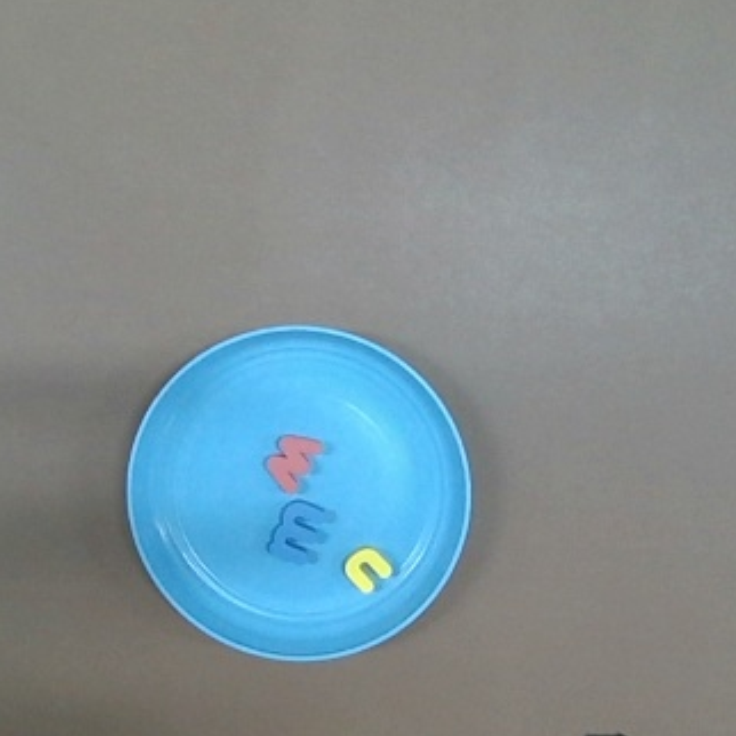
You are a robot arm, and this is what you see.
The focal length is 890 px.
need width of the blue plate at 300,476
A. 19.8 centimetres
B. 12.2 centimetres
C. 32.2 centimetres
A. 19.8 centimetres
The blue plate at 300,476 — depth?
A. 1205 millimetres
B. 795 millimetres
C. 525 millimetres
C. 525 millimetres
